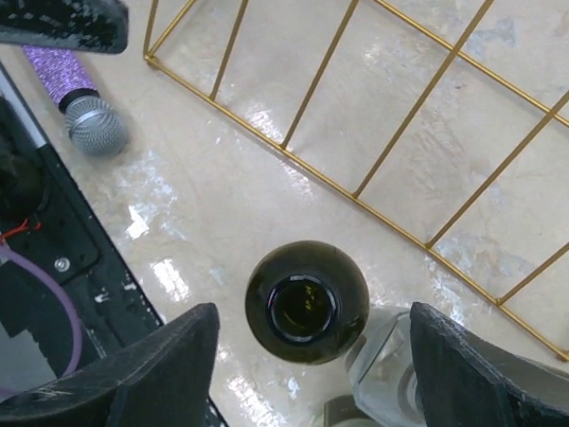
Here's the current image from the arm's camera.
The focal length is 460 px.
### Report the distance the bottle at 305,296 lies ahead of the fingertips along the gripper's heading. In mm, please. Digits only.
20

